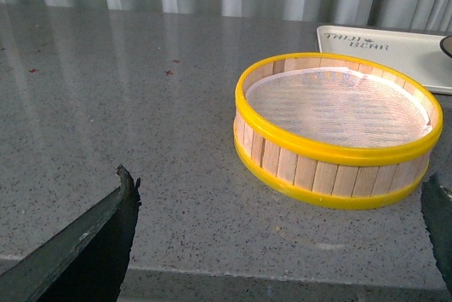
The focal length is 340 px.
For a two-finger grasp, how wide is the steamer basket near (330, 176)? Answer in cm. Approximately 18.7 cm.
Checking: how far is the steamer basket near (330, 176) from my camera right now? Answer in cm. 29.3 cm from the camera.
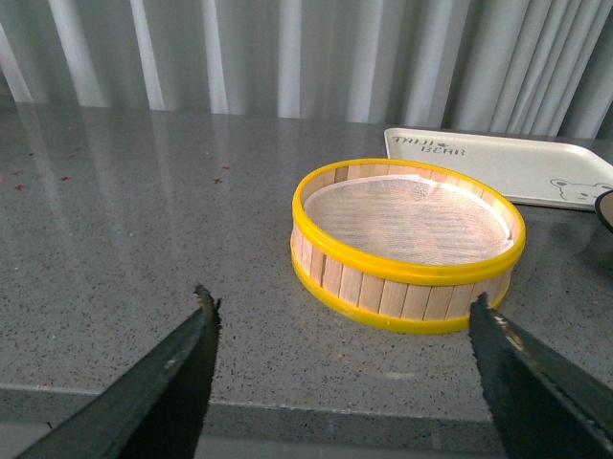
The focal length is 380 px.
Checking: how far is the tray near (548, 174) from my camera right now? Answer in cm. 63.1 cm from the camera.
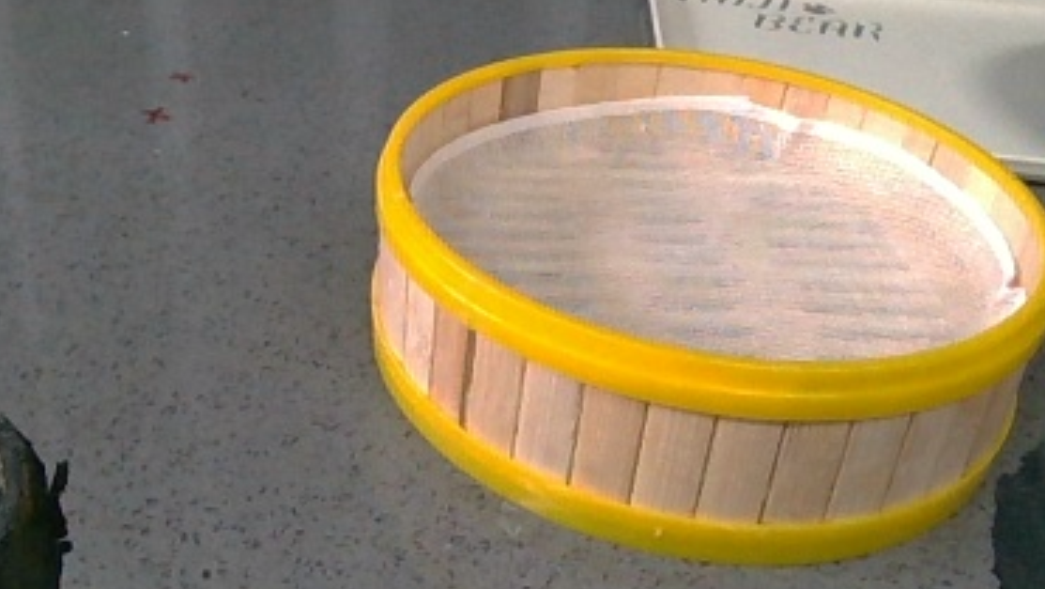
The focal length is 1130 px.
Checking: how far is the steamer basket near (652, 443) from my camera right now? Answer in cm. 29.5 cm from the camera.
